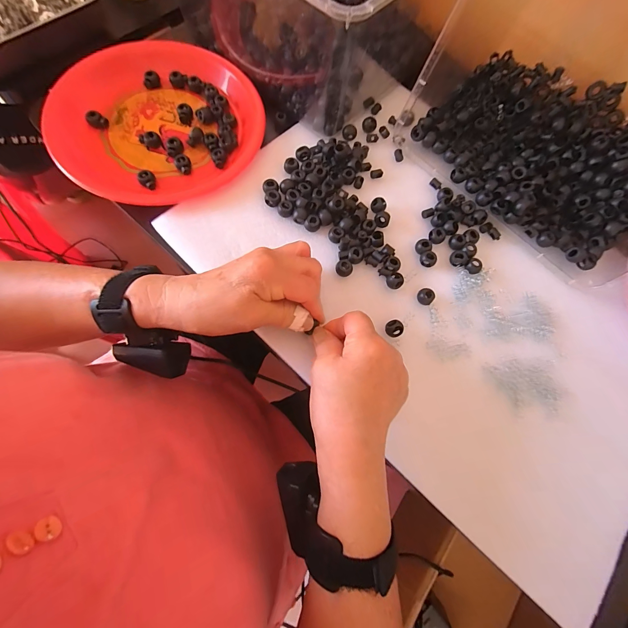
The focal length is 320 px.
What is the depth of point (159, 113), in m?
0.349
